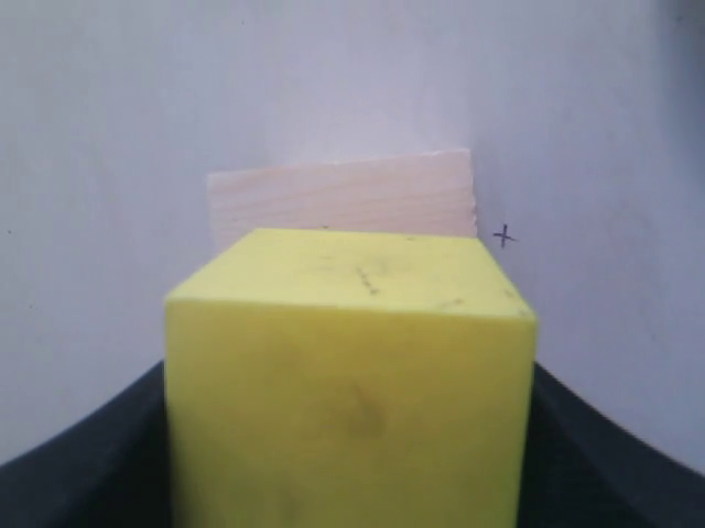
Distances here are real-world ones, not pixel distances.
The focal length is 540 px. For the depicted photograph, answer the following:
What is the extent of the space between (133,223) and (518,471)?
21.7 centimetres

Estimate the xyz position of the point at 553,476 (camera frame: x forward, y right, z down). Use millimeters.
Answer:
(85, 31, 37)

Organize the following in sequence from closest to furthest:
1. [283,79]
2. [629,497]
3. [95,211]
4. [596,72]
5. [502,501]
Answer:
[629,497] → [502,501] → [596,72] → [283,79] → [95,211]

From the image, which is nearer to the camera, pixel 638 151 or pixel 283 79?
pixel 638 151

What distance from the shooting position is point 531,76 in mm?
217

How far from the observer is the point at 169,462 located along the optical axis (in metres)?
0.092

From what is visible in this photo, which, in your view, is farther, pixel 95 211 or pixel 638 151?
pixel 95 211

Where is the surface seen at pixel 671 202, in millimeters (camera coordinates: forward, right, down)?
(214, 125, -14)

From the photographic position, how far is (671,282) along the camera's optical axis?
21.8 cm

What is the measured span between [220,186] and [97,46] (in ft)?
0.445

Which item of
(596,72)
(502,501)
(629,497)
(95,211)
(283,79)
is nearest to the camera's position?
(629,497)

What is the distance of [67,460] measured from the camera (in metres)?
0.071

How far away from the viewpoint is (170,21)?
0.240 m

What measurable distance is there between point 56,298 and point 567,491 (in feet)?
0.851

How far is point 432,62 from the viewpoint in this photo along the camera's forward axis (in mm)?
223

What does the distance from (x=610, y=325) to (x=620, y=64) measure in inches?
4.07

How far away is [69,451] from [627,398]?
21.9 cm

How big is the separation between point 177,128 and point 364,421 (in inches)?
7.65

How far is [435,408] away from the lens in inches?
3.42

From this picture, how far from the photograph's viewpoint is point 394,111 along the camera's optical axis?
8.98 inches

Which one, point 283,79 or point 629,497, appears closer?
point 629,497

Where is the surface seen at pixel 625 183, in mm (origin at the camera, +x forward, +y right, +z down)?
(216, 108, -22)

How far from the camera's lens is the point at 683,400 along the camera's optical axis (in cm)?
22.3
